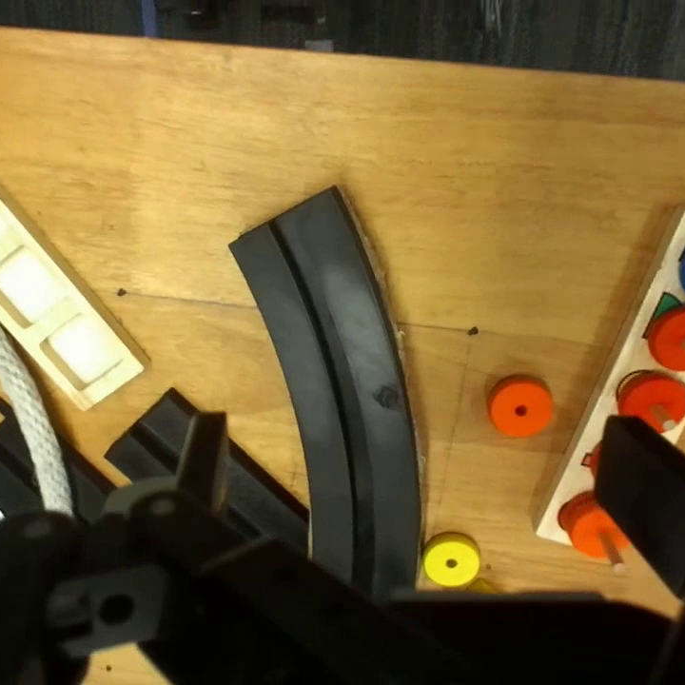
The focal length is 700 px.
the yellow disc at 450,558 vs the curved black track at 340,381, which is further away

The yellow disc lies farther out.

What gripper opening do I need for the loose orange disc at 519,406? No need to be exact.

Looks like 4 cm.

What's the distance to the loose orange disc at 519,406 from the camera position? No need to be exact.

Looks like 42 cm.

